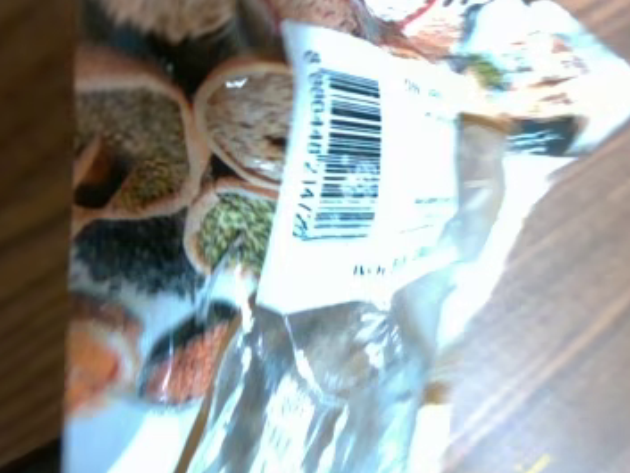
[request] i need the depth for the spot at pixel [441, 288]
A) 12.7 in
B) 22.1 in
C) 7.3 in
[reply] C) 7.3 in
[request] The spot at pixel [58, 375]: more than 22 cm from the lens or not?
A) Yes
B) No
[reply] B) No
